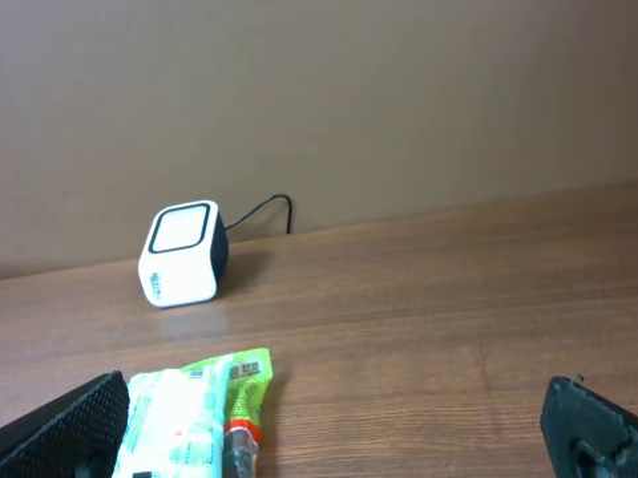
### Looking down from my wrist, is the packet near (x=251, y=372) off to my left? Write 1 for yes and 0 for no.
1

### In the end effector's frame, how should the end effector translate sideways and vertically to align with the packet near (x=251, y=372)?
left 6.8 centimetres, down 17.2 centimetres

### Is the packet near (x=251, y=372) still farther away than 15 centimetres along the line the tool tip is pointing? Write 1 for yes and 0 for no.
1

